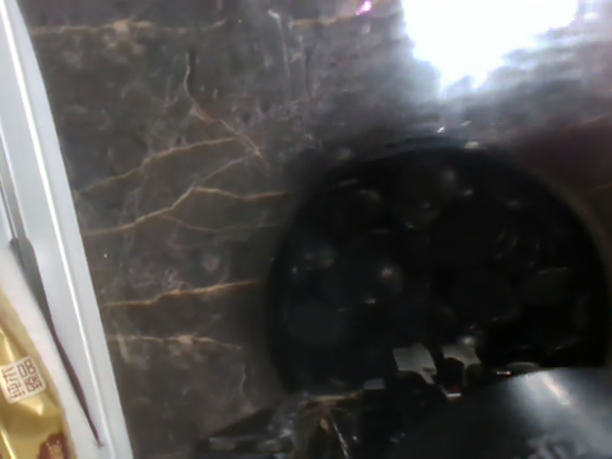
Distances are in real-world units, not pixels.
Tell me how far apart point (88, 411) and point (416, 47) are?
0.806 ft

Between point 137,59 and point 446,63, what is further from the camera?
point 137,59

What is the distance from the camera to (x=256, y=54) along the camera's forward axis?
251 millimetres

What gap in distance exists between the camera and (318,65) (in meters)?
0.247

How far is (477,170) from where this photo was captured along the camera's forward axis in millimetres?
199

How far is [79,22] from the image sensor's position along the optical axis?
0.858 ft

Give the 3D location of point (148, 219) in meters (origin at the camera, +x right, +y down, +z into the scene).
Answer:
(-0.075, -0.005, 0.279)

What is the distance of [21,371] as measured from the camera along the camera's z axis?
27.3 cm

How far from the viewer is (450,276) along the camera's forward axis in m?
0.215

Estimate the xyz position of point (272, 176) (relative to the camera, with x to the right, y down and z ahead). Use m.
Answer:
(-0.015, -0.024, 0.263)

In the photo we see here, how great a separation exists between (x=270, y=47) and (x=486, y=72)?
0.091 m

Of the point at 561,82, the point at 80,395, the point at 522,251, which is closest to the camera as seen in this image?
the point at 522,251

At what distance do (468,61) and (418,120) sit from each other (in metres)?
0.031

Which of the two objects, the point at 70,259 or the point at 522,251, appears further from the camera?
the point at 70,259

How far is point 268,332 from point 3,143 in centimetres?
16.4

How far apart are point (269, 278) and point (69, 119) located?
13.1 centimetres

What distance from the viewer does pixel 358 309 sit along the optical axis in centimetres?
22.0

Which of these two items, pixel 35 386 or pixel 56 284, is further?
pixel 56 284

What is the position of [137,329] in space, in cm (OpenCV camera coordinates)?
(-8.5, 5.0, 29.5)

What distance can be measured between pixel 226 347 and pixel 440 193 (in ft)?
0.461

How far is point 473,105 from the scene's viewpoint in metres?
0.239

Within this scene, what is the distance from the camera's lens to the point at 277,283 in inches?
8.59

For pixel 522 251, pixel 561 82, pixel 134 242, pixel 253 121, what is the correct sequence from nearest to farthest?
1. pixel 522 251
2. pixel 561 82
3. pixel 253 121
4. pixel 134 242
